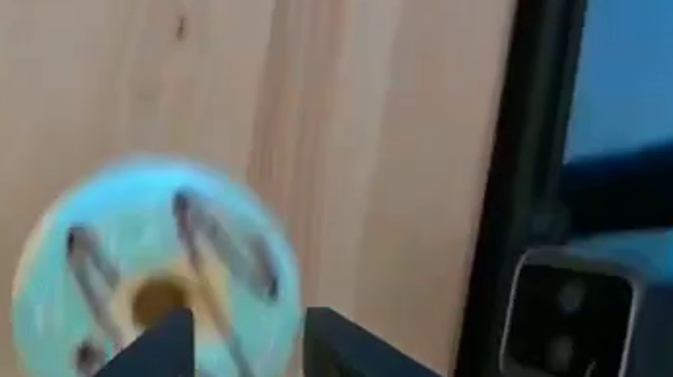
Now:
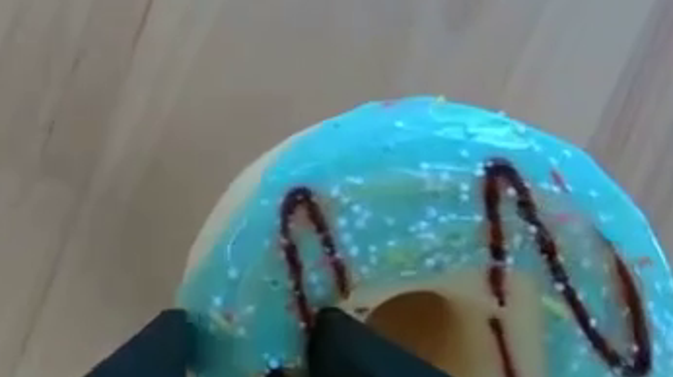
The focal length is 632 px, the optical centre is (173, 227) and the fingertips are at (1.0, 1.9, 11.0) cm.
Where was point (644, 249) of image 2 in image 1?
[265, 221]
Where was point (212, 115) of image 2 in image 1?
[0, 188]
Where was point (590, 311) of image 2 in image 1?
[241, 267]
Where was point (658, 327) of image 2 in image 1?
[277, 268]
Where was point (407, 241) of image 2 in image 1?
[140, 248]
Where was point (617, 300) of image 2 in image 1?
[253, 256]
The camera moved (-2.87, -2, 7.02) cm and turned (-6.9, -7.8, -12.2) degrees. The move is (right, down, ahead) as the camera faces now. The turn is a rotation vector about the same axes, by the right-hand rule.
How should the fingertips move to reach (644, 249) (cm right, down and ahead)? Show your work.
Match in image 1: (265, 221)
Lens distortion: small
With the camera's turn undone = (265, 221) rotated by (6.9, 7.8, 12.2) degrees = (363, 173)
Parallax in x = 363 − 644 = -281 px
Pixels from centre = 363 − 173 = 190 px
Depth = (focal length × move right − pixels from centre × move ahead) ÷ parallax = (632 × (-2.87) − 190 × 7.02) ÷ (-281) = (-1813.84 − 1333.8) ÷ (-281) = -3147.64 ÷ (-281) = 11.2 cm
Right of the camera ≈ 8.5 cm
Down from the camera ≈ 0.4 cm
From the fingertips = (right, down, depth) − fingertips = (8.5, 0.4, 11.2) − (1.0, 1.9, 11.0) = (7.5, -1.5, 0.2) cm
If I closed now, would that point be between the fingertips? no
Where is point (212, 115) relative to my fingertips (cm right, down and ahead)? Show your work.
Match in image 1: (0, 188)
Lens distortion: small
With the camera's turn undone = (0, 188) rotated by (6.9, 7.8, 12.2) degrees = (107, 87)
Parallax in x = 107 − 212 = -105 px
Pixels from centre = 107 − 173 = -66 px
Depth = (focal length × move right − pixels from centre × move ahead) ÷ parallax = (632 × (-2.87) − (-66) × 7.02) ÷ (-105) = (-1813.84 − (-463.32)) ÷ (-105) = -1350.52 ÷ (-105) = 12.9 cm
Right of the camera = (x − centre x) × depth ÷ focal length = (212 − 173) × 12.9 ÷ 632 = 0.8 cm
Down from the camera = (y − centre y) × depth ÷ focal length = (115 − 227) × 12.9 ÷ 632 = -2.3 cm
From the fingertips = (right, down, depth) − fingertips = (0.8, -2.3, 12.9) − (1.0, 1.9, 11.0) = (-0.2, -4.2, 1.9) cm
If I closed now, would that point be between the fingertips? no
